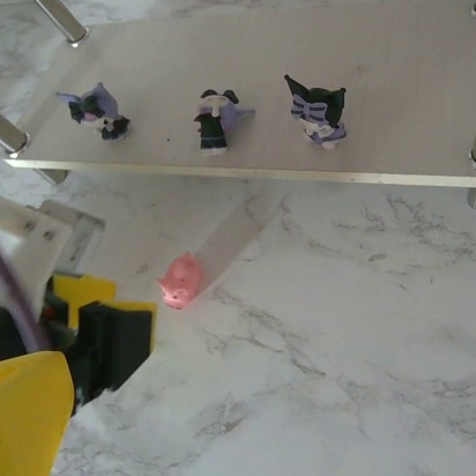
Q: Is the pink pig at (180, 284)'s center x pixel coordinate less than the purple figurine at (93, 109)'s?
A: no
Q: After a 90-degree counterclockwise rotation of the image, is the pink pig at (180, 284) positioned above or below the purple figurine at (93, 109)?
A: above
